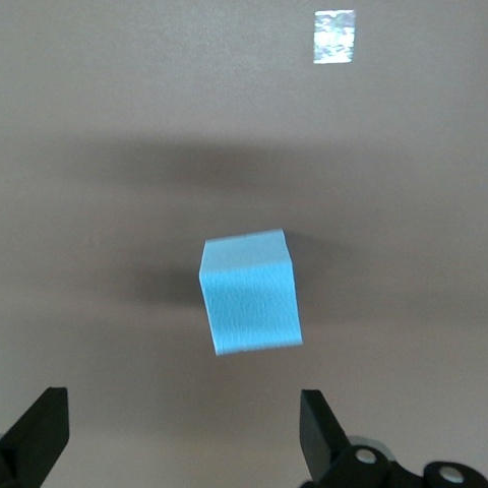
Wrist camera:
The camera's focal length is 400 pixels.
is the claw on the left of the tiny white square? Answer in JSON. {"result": true}
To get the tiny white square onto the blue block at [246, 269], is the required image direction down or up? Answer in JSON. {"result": "down"}
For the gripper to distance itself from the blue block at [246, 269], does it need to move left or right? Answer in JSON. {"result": "left"}
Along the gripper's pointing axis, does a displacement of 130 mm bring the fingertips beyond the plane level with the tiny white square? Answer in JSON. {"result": true}
